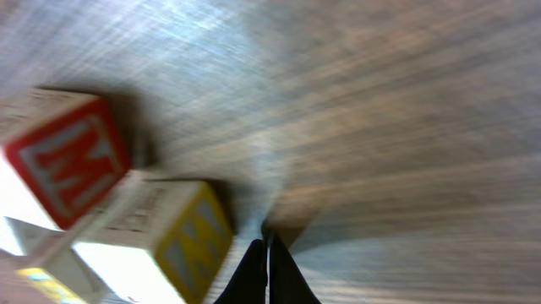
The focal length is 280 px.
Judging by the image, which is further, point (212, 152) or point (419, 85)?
point (212, 152)

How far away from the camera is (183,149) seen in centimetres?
8.4

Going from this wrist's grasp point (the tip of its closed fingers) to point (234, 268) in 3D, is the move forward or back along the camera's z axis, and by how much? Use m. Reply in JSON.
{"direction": "forward", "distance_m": 0.021}

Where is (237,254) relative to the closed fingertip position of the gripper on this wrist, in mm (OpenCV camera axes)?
(-12, 6, 14)

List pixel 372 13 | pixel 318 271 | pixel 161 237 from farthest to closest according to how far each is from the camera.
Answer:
pixel 318 271 → pixel 161 237 → pixel 372 13

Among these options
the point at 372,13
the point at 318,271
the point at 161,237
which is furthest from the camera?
the point at 318,271

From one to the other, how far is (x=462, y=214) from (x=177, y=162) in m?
0.08

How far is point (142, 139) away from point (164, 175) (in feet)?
0.05

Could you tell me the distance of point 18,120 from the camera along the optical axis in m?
0.07

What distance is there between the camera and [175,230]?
74 millimetres

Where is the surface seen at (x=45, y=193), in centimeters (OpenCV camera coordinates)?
(-5.8, 1.1, 7.0)

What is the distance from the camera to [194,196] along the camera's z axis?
8.2cm

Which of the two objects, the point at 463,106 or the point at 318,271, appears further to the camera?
the point at 318,271

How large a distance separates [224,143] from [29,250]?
0.10 meters

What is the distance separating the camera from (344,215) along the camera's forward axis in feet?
0.26

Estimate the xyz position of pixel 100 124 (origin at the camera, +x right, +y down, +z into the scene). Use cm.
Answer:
(-5.1, -0.8, 8.3)

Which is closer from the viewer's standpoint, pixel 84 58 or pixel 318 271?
pixel 84 58

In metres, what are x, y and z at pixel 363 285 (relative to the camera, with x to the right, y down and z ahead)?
(0.033, 0.047, 0.094)

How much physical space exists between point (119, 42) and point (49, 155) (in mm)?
34

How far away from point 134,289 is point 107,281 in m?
0.01

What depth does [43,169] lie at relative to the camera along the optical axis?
69 mm

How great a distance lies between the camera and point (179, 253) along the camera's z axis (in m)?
0.07

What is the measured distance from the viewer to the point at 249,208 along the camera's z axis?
9.0cm

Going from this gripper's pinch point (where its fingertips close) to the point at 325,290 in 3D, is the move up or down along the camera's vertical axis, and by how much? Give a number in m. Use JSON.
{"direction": "down", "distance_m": 0.018}

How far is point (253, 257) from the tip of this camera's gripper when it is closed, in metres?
0.02

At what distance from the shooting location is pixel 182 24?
61 mm

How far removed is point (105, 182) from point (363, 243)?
0.08m
